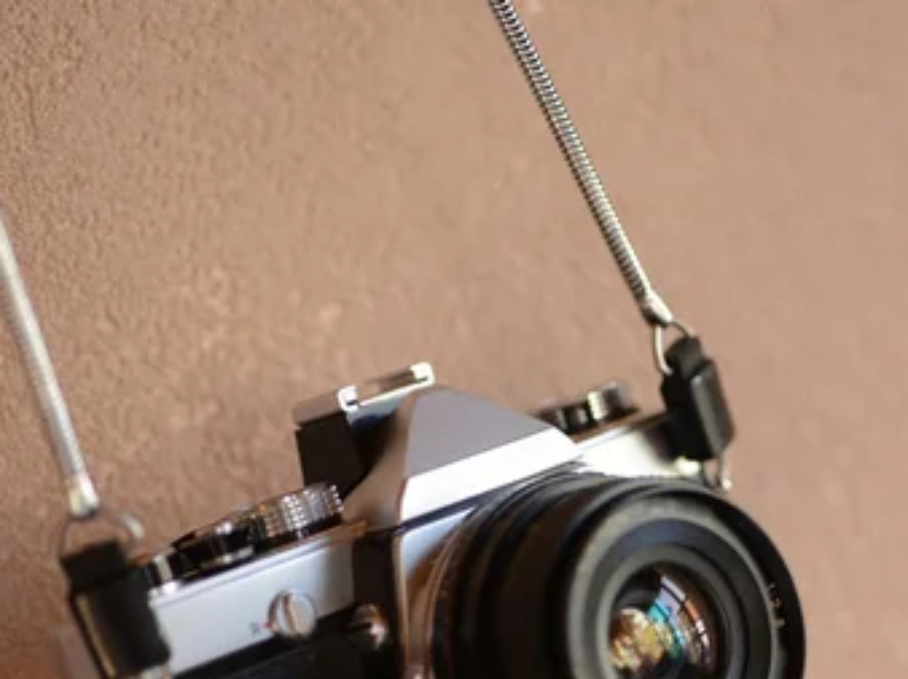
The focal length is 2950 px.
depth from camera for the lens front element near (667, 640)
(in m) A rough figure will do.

Roughly 0.56 m.

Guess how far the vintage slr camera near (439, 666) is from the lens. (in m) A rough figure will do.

It's roughly 0.53 m from the lens.

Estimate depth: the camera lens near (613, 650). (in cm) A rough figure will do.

I'd estimate 55 cm.

